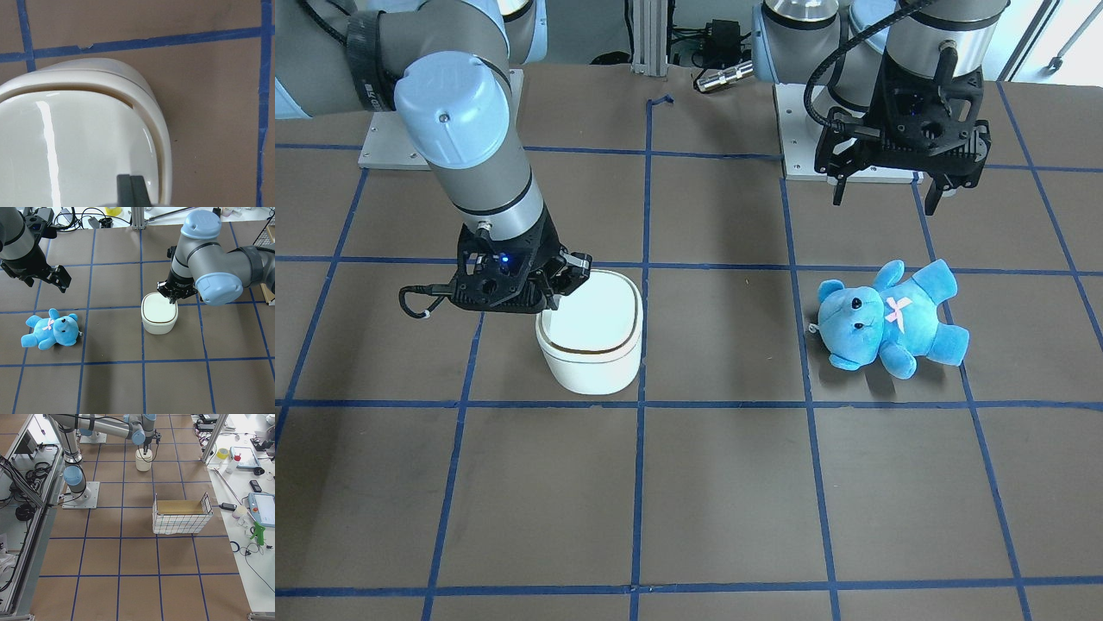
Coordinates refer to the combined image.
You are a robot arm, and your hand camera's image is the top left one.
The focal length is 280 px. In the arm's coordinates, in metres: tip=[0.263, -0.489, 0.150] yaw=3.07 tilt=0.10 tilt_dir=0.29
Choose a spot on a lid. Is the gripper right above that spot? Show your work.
Lid: at (67, 158)
Where the gripper would land: (133, 125)
Offset right in the picture ≈ -0.037 m
Offset up in the picture ≈ 0.017 m, after correcting for the viewing angle (in raw pixels, the point is below the landing spot)
Picture right, in the arm's axes = (cos(yaw), sin(yaw)) = (cos(3.07), sin(3.07)) = (-0.997, 0.072)
Picture up, in the arm's axes = (-sin(yaw), cos(yaw)) = (-0.072, -0.997)
Move = offset right × picture right + offset up × picture up = -0.037 × (-0.997, 0.072) + 0.017 × (-0.072, -0.997) = (0.036, -0.020) m
Target = tip + move = (0.263, -0.489) + (0.036, -0.020) = (0.299, -0.509) m
Distance to move = √(0.036² + (-0.020)²) = 0.041 m
Lined up (within 0.02 m)? 0.041 ≥ 0.02, so no
